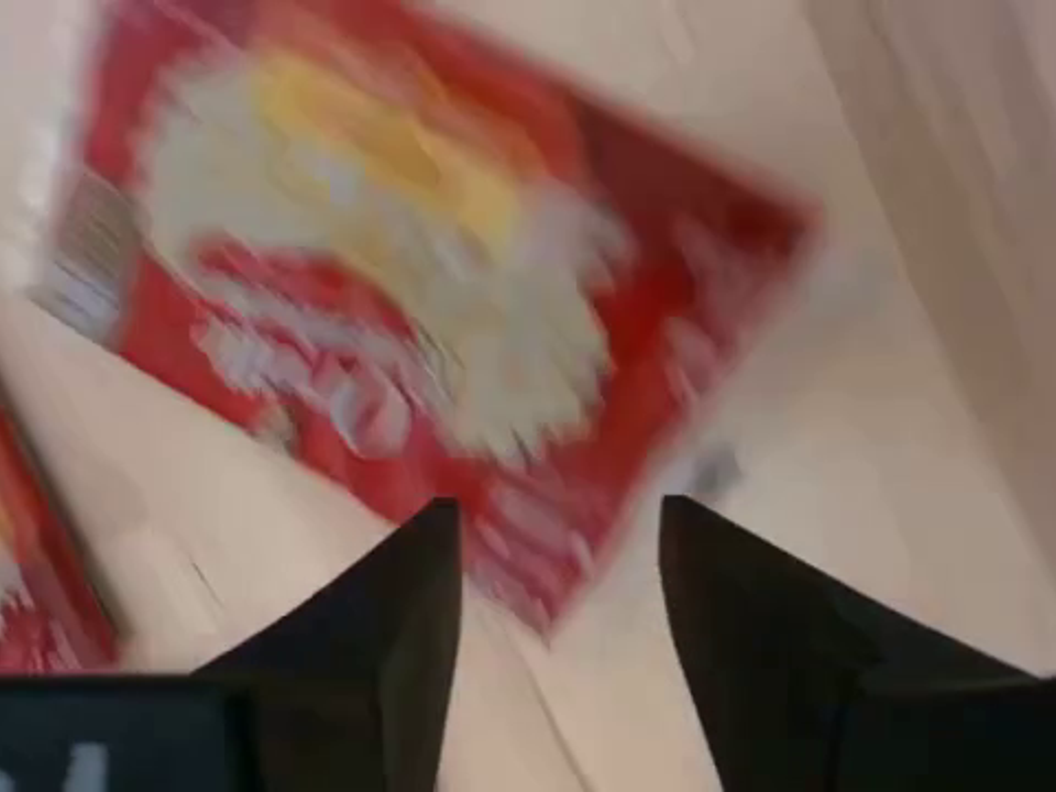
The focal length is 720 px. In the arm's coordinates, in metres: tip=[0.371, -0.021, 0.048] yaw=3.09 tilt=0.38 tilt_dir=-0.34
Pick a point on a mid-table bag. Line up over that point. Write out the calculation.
Mid-table bag: at (441, 331)
Spot straight below the gripper: (628, 440)
Gap right in the image ≈ -0.041 m
Gap up in the image ≈ 0.022 m
Image right, in the arm's axes = (cos(yaw), sin(yaw)) = (cos(3.09), sin(3.09)) = (-0.999, 0.052)
Image up, in the arm's axes = (-sin(yaw), cos(yaw)) = (-0.052, -0.999)
Move = gap right × image right + gap up × image up = -0.041 × (-0.999, 0.052) + 0.022 × (-0.052, -0.999) = (0.040, -0.024) m
Goal = tip + move = (0.371, -0.021) + (0.040, -0.024) = (0.411, -0.045) m
Distance to move = √(0.040² + (-0.024)²) = 0.047 m
Lined up before the move (within 0.02 m)? 0.047 ≥ 0.02, so no
